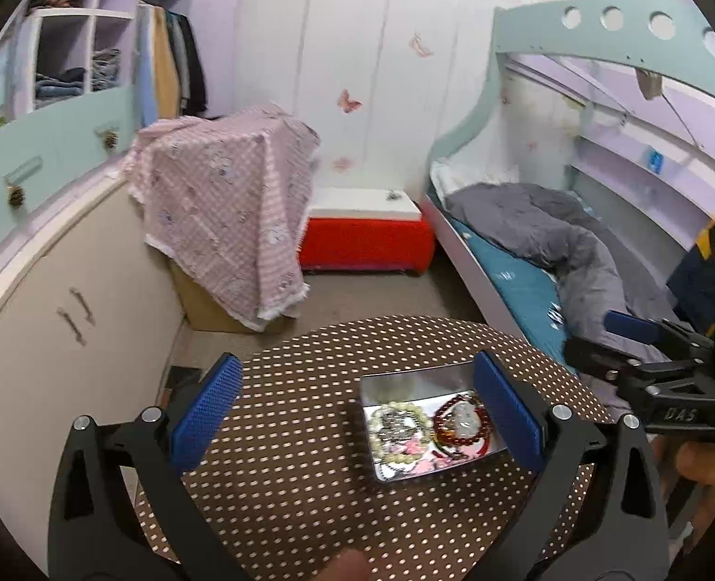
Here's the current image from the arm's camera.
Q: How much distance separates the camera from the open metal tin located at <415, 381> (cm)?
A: 25.4 cm.
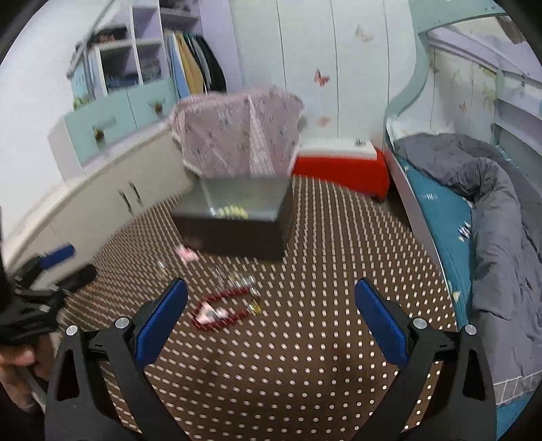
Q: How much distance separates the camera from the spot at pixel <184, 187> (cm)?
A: 114.3 cm.
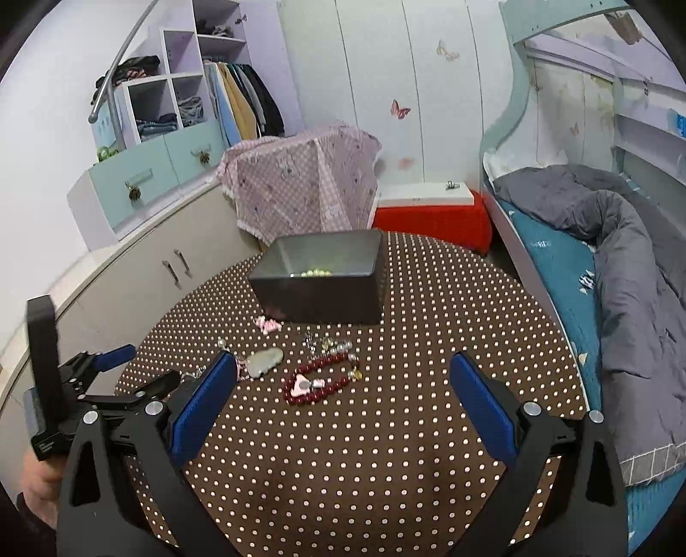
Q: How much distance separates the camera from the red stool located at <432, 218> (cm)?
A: 135.9 cm.
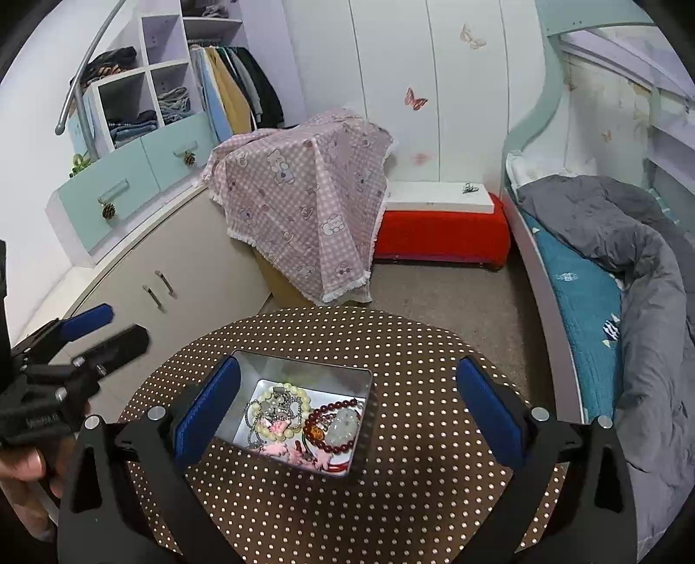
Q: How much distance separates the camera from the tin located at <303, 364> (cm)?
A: 23.0 cm.
